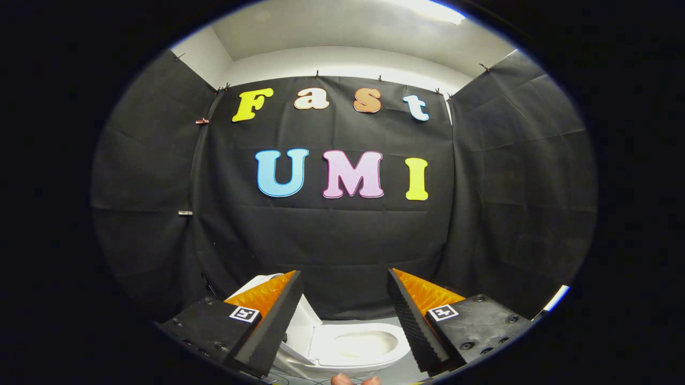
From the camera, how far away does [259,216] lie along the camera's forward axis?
91.1 centimetres

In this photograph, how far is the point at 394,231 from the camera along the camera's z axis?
101.9 centimetres

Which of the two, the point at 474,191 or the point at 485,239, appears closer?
the point at 485,239

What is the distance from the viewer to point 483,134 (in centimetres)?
84.3

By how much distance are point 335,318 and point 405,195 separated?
1.143 metres

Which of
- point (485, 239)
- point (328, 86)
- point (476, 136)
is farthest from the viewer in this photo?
point (328, 86)

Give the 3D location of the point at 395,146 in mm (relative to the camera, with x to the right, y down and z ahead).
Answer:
(320, -403, 1070)

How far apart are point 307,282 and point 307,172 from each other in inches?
29.63

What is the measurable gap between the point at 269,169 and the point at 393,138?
0.816m

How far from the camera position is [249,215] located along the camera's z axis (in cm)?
90.2

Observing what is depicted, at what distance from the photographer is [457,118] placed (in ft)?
3.504

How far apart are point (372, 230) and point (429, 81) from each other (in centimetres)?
165.2

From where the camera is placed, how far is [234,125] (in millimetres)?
952

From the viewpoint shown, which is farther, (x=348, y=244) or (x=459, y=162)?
(x=459, y=162)

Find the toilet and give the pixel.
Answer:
(363, 348)

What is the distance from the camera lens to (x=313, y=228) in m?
0.948

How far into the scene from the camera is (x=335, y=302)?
984 mm

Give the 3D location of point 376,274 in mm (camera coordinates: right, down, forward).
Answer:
(186, 541, 1003)
